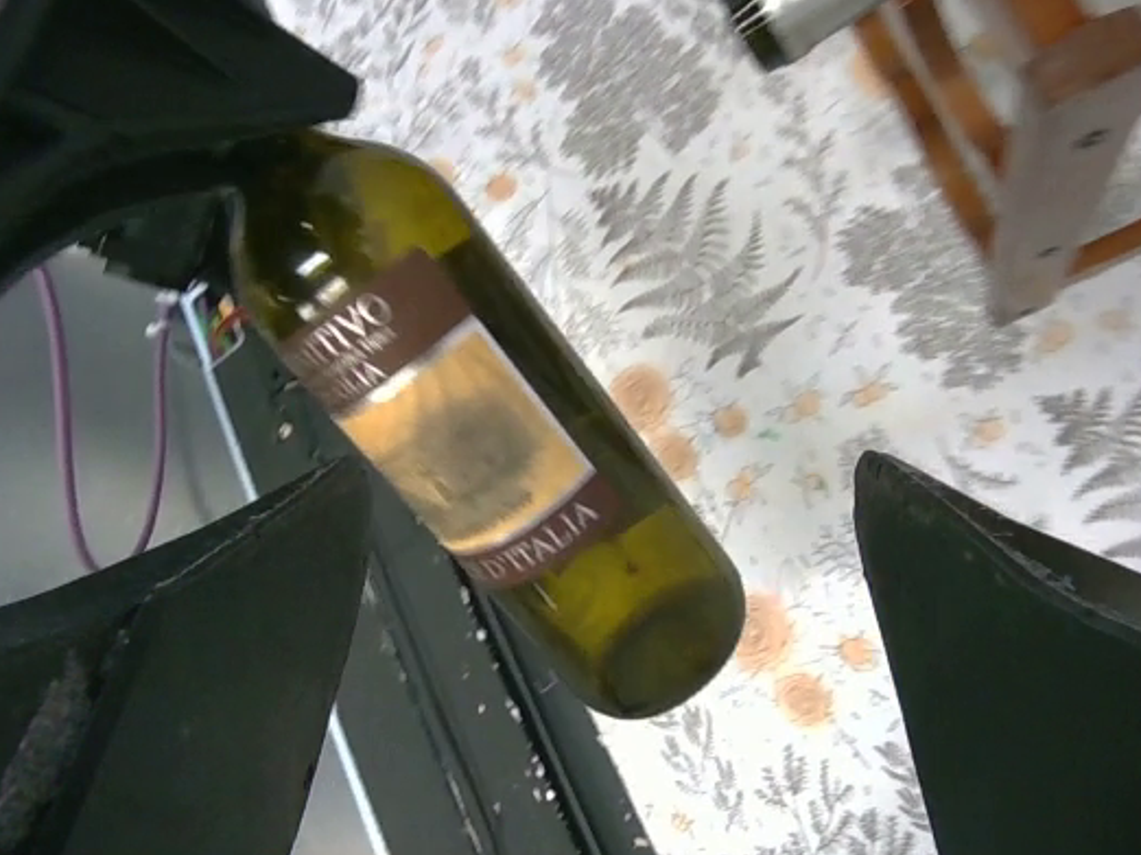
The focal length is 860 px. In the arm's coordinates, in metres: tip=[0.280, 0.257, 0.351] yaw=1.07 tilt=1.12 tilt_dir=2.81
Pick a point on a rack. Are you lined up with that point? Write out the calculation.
Rack: pixel (1094, 73)
Spot straight below the gripper: (835, 533)
Gap right in the picture ≈ 0.095 m
Gap up in the picture ≈ 0.094 m
Picture right, in the arm's axes = (cos(yaw), sin(yaw)) = (cos(1.07), sin(1.07)) = (0.480, 0.877)
Picture up, in the arm's axes = (-sin(yaw), cos(yaw)) = (-0.877, 0.480)
Move = gap right * picture right + gap up * picture up = 0.095 * (0.480, 0.877) + 0.094 * (-0.877, 0.480) = (-0.037, 0.128) m
Target = tip + move = (0.280, 0.257) + (-0.037, 0.128) = (0.243, 0.385) m
Length of the move = sqrt((-0.037)^2 + 0.128^2) = 0.133 m
Lined up (within 0.02 m)? 0.133 >= 0.02, so no
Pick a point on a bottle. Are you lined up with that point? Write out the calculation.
Bottle: pixel (383, 294)
Spot straight below the gripper: (835, 533)
Gap right in the picture ≈ -0.085 m
Gap up in the picture ≈ 0.059 m
Picture right, in the arm's axes = (cos(yaw), sin(yaw)) = (cos(1.07), sin(1.07)) = (0.480, 0.877)
Picture up, in the arm's axes = (-sin(yaw), cos(yaw)) = (-0.877, 0.480)
Move = gap right * picture right + gap up * picture up = -0.085 * (0.480, 0.877) + 0.059 * (-0.877, 0.480) = (-0.093, -0.046) m
Target = tip + move = (0.280, 0.257) + (-0.093, -0.046) = (0.187, 0.211) m
Length of the move = sqrt((-0.093)^2 + (-0.046)^2) = 0.104 m
Lined up (within 0.02 m)? 0.104 >= 0.02, so no
